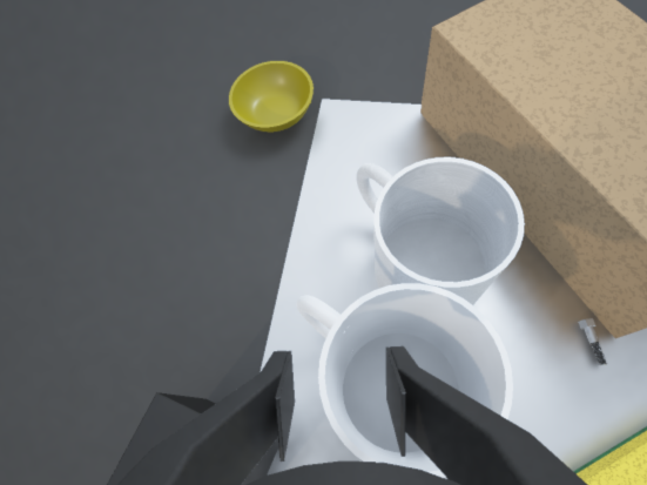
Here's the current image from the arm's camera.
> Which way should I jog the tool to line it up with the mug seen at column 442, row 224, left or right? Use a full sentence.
Relative to the end effector, the mug seen at column 442, row 224 falls on the right.
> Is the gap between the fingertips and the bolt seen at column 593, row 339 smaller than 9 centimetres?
no
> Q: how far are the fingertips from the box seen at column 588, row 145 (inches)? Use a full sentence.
From the fingertips, the distance to the box seen at column 588, row 145 comes to 8.4 inches.
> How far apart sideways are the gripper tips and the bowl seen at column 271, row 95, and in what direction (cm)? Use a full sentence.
The TCP must translate sideways to align with the bowl seen at column 271, row 95, by 6.3 centimetres left.
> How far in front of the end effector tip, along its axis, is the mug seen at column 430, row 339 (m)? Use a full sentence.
The along-axis distance from the fingertips to the mug seen at column 430, row 339 works out to 0.120 metres.
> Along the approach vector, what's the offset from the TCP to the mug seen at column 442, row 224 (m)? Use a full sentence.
In the pointing direction, the distance still to close between the jaws and the mug seen at column 442, row 224 is 0.179 metres.
